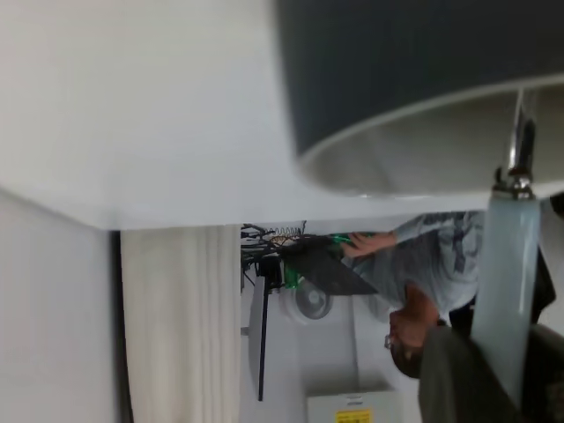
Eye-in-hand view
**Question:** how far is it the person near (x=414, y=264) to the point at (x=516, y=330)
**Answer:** Approximately 1.764 m

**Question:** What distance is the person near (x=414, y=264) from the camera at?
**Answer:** Approximately 1.820 m

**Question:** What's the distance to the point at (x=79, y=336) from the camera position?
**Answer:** Approximately 0.636 m

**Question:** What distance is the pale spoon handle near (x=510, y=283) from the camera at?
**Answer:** Approximately 0.112 m

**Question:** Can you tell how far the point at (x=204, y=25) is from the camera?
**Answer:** Approximately 0.235 m

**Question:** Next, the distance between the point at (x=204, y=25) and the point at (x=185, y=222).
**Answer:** Approximately 0.533 m

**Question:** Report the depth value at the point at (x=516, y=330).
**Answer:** Approximately 0.111 m

